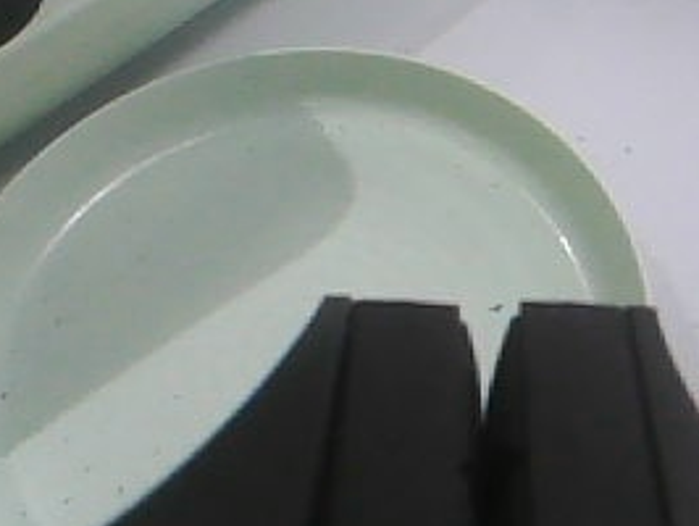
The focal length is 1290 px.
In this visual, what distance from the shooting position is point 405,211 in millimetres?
375

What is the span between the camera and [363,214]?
0.376 metres

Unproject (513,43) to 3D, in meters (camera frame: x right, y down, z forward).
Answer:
(0.053, -0.071, 0.412)

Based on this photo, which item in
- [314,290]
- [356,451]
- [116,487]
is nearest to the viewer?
[356,451]

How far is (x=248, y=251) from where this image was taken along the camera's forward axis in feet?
1.221

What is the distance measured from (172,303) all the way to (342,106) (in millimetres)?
79

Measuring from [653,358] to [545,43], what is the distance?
0.319 m

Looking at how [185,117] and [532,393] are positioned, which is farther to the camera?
[185,117]

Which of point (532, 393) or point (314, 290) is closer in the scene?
point (532, 393)

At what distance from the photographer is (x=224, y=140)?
1.282 feet

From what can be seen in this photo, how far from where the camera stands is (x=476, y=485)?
92 millimetres

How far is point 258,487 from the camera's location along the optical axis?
0.286 feet

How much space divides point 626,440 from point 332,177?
293 millimetres

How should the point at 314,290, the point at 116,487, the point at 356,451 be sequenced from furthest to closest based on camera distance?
the point at 314,290, the point at 116,487, the point at 356,451

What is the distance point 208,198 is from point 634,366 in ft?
0.939

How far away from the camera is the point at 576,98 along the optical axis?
399mm

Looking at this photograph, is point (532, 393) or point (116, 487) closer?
point (532, 393)

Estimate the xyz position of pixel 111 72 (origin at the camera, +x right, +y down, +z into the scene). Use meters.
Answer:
(-0.071, -0.057, 0.391)

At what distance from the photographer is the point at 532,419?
0.096m

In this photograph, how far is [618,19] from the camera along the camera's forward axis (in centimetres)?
41.5

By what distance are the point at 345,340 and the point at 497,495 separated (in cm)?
2.0

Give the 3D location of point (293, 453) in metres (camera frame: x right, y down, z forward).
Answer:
(-0.004, 0.013, 0.091)

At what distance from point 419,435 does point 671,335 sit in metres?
0.269
